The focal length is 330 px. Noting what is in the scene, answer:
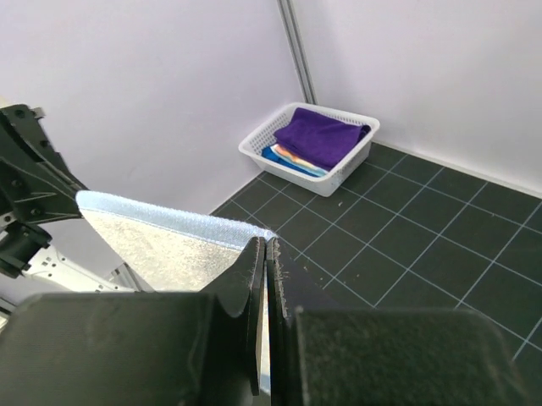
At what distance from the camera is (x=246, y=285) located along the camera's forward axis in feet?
0.277

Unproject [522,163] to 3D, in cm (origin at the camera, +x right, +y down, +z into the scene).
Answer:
(52.5, -8.2, 68.9)

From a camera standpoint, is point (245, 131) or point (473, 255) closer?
point (473, 255)

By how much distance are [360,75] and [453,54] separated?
26.1 centimetres

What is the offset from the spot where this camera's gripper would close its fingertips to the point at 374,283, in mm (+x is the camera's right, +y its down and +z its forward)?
(211, 147, 523)

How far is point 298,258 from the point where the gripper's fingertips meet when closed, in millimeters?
639

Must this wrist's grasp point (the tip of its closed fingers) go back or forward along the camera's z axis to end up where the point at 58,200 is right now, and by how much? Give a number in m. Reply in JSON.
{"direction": "forward", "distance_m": 0.145}

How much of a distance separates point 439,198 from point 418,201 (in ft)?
0.153

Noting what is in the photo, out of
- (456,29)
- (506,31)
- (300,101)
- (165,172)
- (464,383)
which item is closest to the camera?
(464,383)

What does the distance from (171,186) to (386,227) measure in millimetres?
590

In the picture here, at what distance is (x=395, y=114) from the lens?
2.872 feet

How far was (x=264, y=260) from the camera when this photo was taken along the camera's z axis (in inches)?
4.36

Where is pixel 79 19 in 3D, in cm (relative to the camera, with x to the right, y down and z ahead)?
(-38.9, -37.1, 66.2)

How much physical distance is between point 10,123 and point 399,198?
745mm

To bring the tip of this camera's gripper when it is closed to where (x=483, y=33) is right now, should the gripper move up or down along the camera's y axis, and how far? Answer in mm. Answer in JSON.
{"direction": "up", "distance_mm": 324}

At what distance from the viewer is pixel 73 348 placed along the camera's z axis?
0.030 m

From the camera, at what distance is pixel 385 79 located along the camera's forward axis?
828mm

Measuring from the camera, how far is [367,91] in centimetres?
90.0

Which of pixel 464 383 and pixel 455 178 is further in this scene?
pixel 455 178

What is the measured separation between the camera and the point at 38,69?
657mm

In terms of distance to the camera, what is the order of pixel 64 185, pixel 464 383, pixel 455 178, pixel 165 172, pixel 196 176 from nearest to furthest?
pixel 464 383, pixel 64 185, pixel 455 178, pixel 165 172, pixel 196 176

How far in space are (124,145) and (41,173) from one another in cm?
57.0

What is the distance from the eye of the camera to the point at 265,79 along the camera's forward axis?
38.88 inches

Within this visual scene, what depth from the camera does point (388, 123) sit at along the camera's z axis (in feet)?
2.999

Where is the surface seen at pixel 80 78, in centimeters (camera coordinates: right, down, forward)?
(-41.3, -26.7, 70.5)

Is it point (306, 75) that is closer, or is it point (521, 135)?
point (521, 135)

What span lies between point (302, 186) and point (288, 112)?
0.283 m
